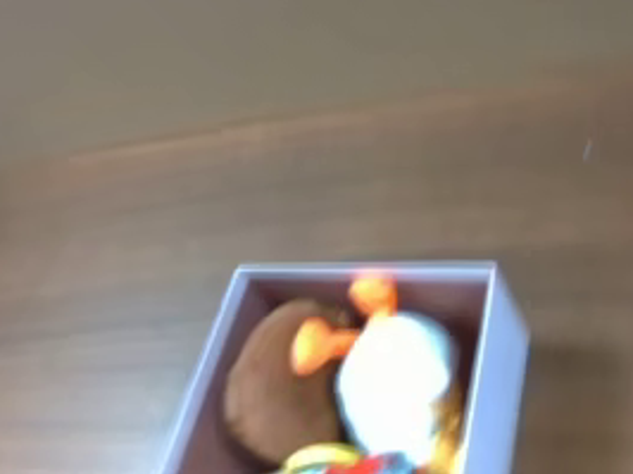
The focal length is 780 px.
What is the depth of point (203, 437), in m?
0.49
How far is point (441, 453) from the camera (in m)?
0.45
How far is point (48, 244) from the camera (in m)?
0.80
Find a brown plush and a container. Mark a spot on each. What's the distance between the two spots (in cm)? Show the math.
Brown plush: at (281, 403), depth: about 48.3 cm
Container: at (450, 291), depth: about 49.2 cm
Offset across the image: about 12.7 cm
Depth offset = 49.2 - 48.3 = 0.9 cm
Total distance = sqrt(offset across the image^2 + depth offset^2) = sqrt(12.7^2 + 0.9^2) = 12.7 cm
